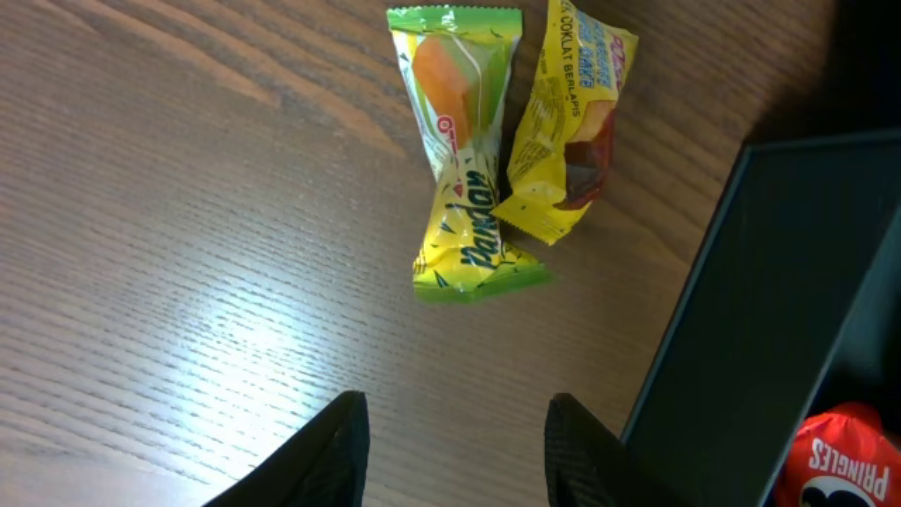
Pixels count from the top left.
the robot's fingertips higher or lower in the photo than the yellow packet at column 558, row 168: lower
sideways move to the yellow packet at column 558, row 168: 4.2 cm to the right
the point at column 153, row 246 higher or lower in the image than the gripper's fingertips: higher
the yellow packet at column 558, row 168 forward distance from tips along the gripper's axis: 10.8 cm
